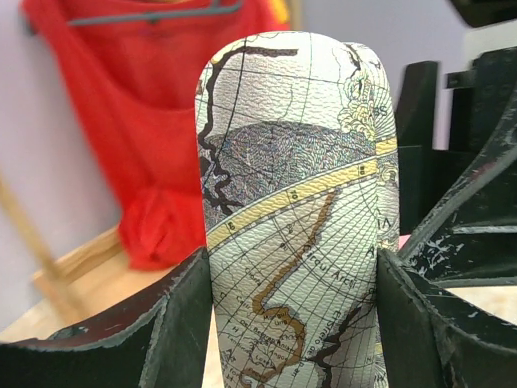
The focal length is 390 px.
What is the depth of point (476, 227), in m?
0.157
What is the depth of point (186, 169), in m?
0.610
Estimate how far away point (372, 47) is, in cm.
72.7
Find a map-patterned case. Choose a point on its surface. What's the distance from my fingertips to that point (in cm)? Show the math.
Where the fingertips would meet: at (297, 259), depth ≈ 14.9 cm
Map-patterned case: at (297, 142), depth ≈ 12.0 cm
Ahead = object depth - fingertip depth = 12.0 - 14.9 = -2.9 cm
Right of the fingertips ≈ 0.0 cm
Down from the fingertips ≈ -3.9 cm
Distance = √(ahead² + right² + down²) = √((-2.9)² + 0.0² + (-3.9)²) = 4.9 cm
